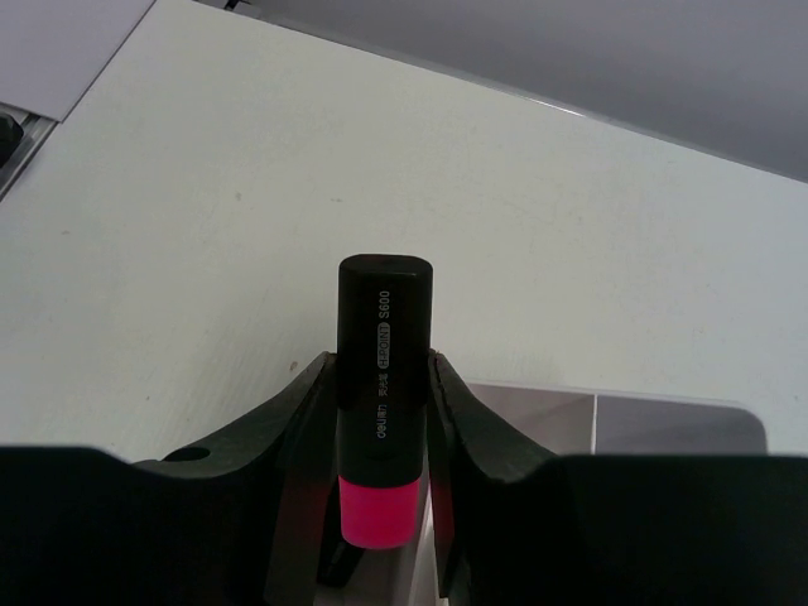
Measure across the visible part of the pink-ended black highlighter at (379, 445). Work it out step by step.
Physical size ≈ 8.8 cm
Edges: (376, 548), (386, 256)
Size in the image = √((386 - 376)² + (548 - 256)²) = 292 px
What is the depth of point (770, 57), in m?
0.347
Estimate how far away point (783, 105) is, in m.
0.373
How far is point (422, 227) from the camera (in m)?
0.327
